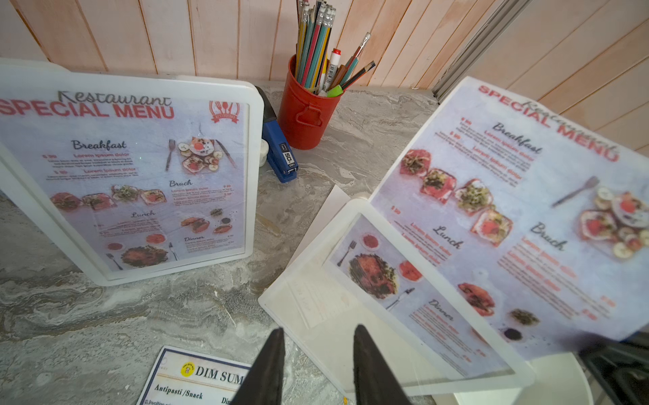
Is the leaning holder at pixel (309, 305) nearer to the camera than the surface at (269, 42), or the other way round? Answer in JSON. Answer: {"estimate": "leaning holder at pixel (309, 305)"}
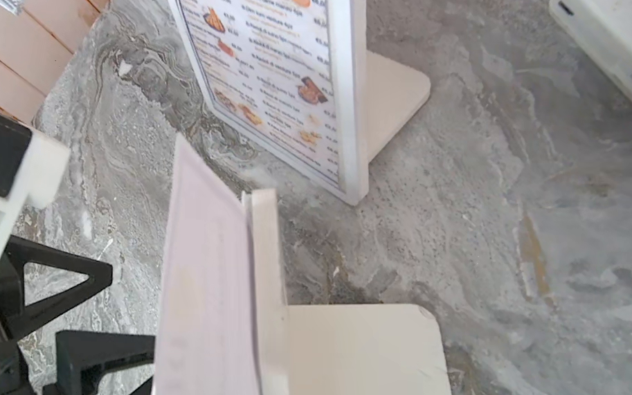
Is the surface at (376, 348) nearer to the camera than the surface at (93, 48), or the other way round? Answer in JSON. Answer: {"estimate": "surface at (376, 348)"}
